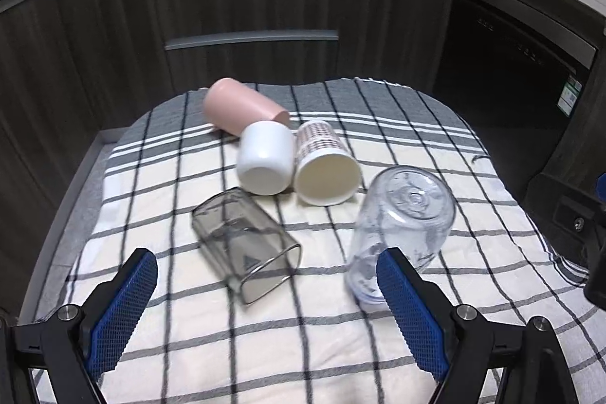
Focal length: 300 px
how wide the white cup seen at (265, 158) is in cm? Just the number. 6.2
In three-dimensional space, how far apart are the smoky grey square cup seen at (246, 246) and the pink cup seen at (243, 107) in cm? Just the number. 20.4
How far does the camera sit from the checked cloth seen at (270, 350) in cm? Just the number. 22.1
At what distance from the camera does the cream patterned cup seen at (326, 168) appear in cm? Just the number. 30.6
